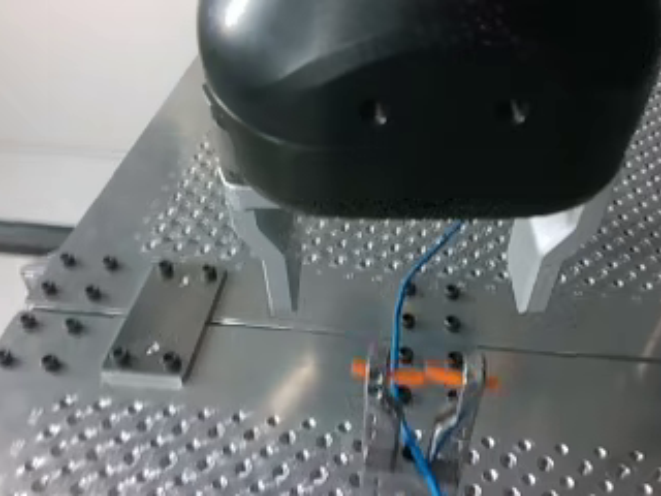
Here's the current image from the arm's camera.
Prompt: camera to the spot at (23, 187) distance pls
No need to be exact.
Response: From where the picture was taken, the spot at (23, 187) is about 174 centimetres away.

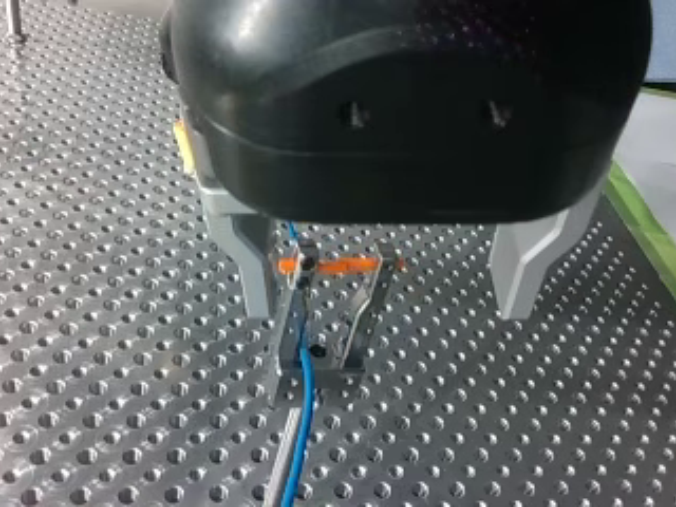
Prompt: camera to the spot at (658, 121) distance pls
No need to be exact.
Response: From where the picture was taken, the spot at (658, 121) is about 81 centimetres away.

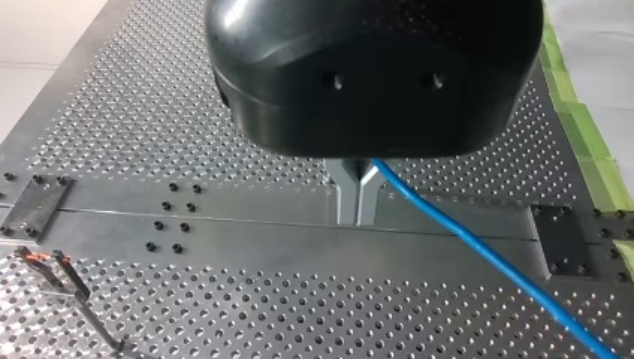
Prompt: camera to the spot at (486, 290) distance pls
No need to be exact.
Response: From where the picture was taken, the spot at (486, 290) is about 49 centimetres away.

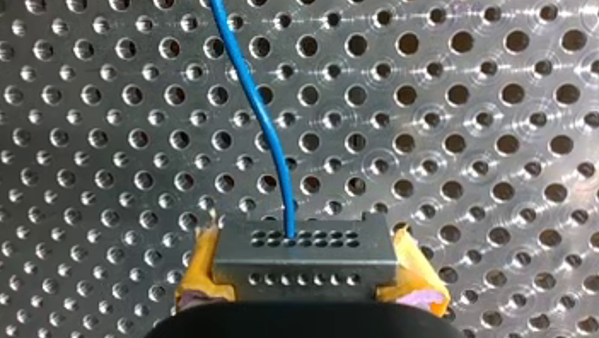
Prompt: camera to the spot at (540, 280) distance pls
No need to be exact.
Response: From where the picture was taken, the spot at (540, 280) is about 22 centimetres away.

